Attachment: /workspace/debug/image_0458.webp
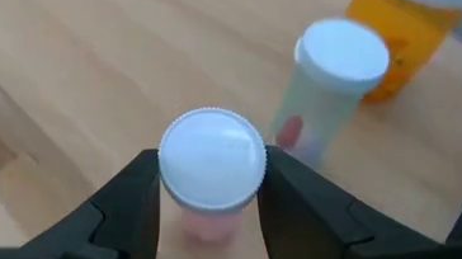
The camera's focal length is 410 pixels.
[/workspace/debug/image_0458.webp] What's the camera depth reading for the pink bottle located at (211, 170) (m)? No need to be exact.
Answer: 0.10 meters, roughly.
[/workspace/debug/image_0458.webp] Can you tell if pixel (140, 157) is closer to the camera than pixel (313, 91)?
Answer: yep
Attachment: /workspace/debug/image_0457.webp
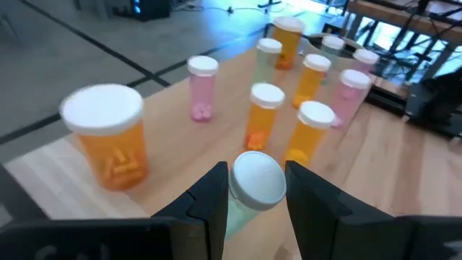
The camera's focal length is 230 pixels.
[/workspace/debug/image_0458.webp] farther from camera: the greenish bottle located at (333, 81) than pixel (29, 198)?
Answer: nope
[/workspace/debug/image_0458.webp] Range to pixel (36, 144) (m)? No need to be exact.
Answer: Somewhere near 0.32 meters.
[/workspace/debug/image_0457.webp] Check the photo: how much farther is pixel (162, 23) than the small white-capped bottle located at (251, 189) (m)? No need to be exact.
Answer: Depth difference is 3.03 meters.
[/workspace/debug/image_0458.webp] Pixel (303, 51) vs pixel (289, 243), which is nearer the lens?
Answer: The nearer one is pixel (289, 243).
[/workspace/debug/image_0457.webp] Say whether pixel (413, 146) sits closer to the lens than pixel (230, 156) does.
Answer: nope
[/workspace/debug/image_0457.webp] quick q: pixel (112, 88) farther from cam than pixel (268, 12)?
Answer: nope
